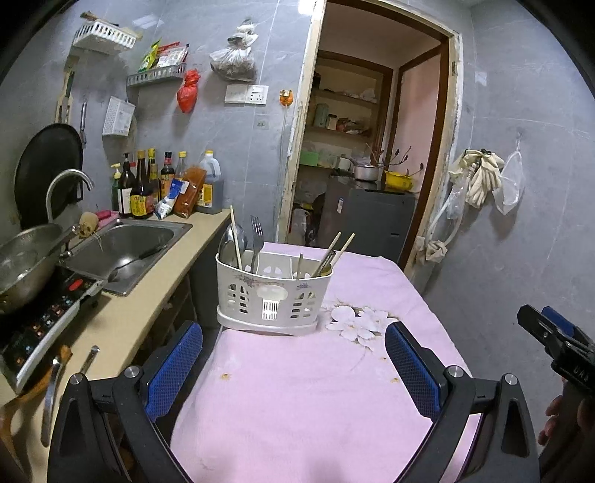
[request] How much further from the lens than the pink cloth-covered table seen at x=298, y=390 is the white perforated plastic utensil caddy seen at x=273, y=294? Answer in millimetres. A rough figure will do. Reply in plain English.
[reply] Subtracting the depth of the pink cloth-covered table seen at x=298, y=390 from that of the white perforated plastic utensil caddy seen at x=273, y=294 gives 51 mm.
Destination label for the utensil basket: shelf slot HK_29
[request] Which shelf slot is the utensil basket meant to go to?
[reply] HK_29
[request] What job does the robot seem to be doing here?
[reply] Sorting utensils, it seems
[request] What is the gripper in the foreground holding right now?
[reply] Nothing
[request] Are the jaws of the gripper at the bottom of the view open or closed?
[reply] The gripper is open.
